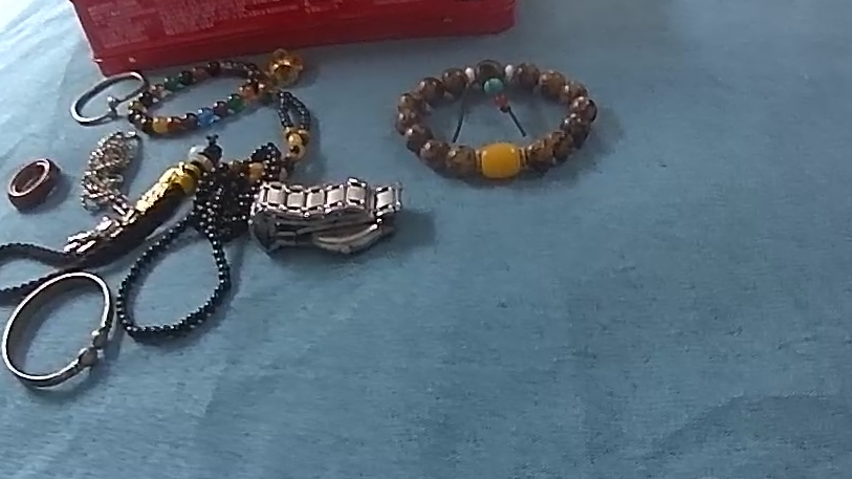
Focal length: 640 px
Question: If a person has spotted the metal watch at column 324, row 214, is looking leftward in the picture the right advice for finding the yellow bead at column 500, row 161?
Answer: no

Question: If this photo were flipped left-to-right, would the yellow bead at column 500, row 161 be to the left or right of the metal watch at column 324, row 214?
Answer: left

